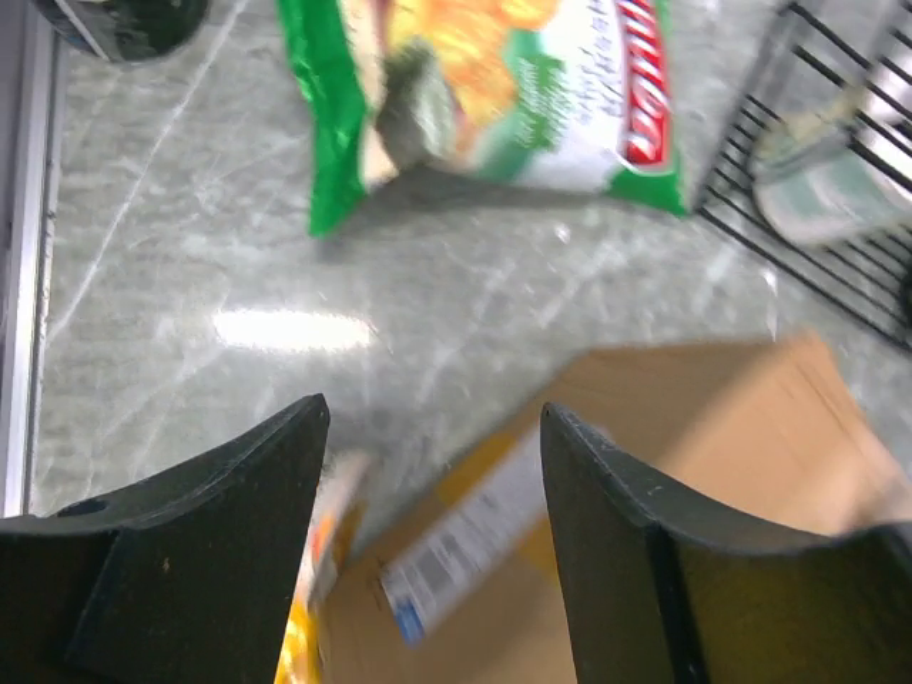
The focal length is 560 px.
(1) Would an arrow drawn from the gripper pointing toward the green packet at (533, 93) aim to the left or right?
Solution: right
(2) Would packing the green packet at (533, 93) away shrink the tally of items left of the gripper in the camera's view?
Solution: no
